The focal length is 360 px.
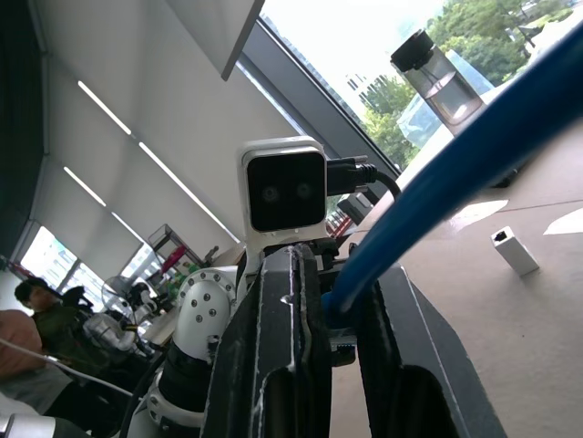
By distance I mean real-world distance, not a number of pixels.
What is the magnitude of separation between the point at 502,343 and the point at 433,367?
22.5 centimetres

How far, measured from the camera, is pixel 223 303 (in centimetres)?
25.7

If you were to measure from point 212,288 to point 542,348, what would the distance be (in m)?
0.21

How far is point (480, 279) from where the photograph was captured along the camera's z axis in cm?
30.7

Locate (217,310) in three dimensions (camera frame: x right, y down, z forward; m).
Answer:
(-0.050, 0.066, 0.256)

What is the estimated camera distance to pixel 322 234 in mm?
195

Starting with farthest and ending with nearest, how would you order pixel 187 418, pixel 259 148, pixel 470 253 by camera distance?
pixel 470 253
pixel 187 418
pixel 259 148

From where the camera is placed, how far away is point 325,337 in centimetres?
6.5

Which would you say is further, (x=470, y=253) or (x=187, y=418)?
(x=470, y=253)

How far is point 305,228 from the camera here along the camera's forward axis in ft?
0.63

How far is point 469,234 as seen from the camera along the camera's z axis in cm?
37.7

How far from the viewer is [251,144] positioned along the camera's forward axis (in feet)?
0.61

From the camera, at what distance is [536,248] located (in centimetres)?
28.7

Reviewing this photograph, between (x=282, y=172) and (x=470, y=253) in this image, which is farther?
(x=470, y=253)

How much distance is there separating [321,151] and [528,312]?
0.611 ft

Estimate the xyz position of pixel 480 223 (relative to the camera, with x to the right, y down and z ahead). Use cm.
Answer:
(20.5, 0.5, 37.8)

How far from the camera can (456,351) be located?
0.202 ft

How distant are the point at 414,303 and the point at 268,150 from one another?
0.13 meters

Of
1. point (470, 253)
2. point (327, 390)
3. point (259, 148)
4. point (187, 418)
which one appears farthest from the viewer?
point (470, 253)

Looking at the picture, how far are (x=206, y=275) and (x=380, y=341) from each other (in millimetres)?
219

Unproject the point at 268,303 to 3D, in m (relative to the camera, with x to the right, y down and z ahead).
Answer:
(-0.004, 0.016, 0.068)

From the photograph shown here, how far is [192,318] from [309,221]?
0.12 metres

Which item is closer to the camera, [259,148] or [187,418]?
[259,148]
